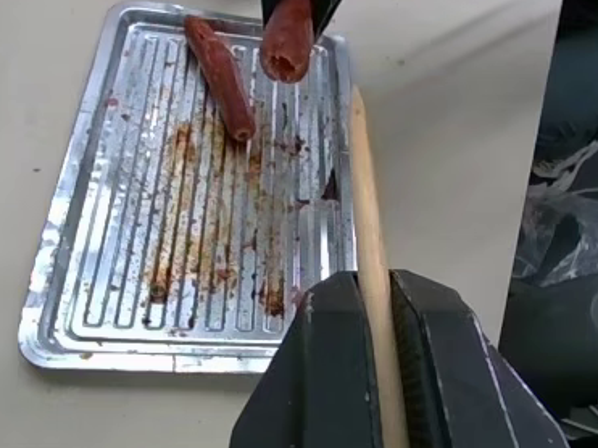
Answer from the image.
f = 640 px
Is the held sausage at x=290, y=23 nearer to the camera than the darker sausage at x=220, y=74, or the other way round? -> the held sausage
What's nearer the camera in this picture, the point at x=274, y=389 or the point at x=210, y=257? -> the point at x=274, y=389
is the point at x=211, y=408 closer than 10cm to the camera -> no
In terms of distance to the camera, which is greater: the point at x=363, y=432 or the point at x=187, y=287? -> the point at x=187, y=287
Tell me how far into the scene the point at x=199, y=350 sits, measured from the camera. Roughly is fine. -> 25cm
